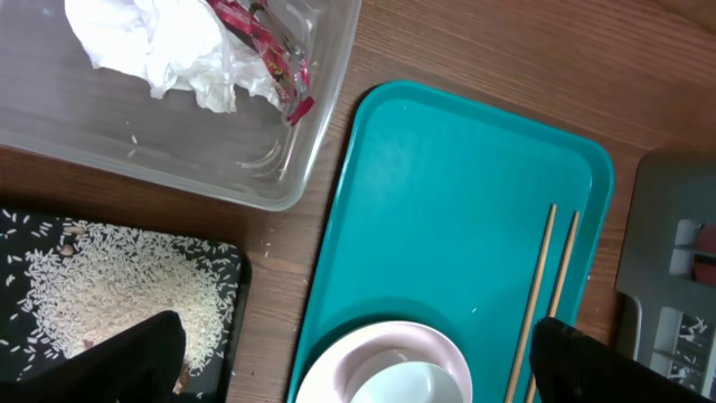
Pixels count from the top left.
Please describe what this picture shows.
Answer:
The picture shows a wooden surface viewed from above, holding a teal tray with two sticks and pale bowls, a black tray of scattered white grains, a clear plastic container with crumpled white paper and a red wrapper, and part of a grey object at the right, with dark gripper fingers at the lower edges.
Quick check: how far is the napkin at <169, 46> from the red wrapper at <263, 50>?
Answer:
The napkin at <169, 46> and the red wrapper at <263, 50> sit about 66 millimeters from each other.
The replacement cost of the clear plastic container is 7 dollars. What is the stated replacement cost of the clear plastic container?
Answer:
The stated replacement cost is 7 dollars.
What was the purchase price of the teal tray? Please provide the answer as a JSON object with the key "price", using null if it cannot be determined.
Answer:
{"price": null}
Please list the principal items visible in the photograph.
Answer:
Teal tray, bowls, sticks, white grains, black tray, plastic container, crumpled paper, red wrapper
